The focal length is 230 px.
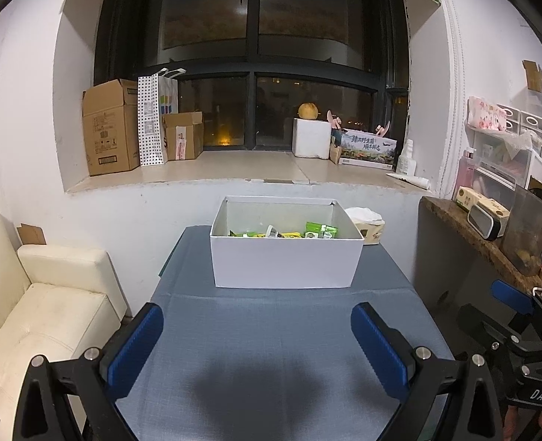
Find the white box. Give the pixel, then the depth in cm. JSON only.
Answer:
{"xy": [284, 262], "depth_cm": 41.6}

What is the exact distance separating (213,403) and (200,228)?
0.506m

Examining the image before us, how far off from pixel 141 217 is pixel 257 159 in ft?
1.748

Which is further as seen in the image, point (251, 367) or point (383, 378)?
point (251, 367)

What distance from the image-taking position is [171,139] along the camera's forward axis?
34.85 inches

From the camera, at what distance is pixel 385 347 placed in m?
0.073

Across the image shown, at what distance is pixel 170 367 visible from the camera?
265mm

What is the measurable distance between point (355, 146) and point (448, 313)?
117.5 centimetres

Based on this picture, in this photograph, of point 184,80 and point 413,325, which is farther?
point 184,80

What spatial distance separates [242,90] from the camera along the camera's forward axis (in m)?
1.042

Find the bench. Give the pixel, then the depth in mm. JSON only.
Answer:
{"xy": [263, 352], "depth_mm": 313}

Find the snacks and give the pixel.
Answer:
(289, 233)

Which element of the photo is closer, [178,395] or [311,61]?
[178,395]

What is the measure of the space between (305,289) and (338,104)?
1070 mm

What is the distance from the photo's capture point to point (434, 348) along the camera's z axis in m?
0.298

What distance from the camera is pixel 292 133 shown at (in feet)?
3.521

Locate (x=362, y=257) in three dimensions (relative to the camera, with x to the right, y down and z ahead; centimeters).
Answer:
(24.3, 9.3, 56.5)

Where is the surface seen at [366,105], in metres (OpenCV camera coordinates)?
(0.556, -0.670, 1.123)

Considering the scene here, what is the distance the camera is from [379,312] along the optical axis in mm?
393

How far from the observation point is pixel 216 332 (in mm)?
340
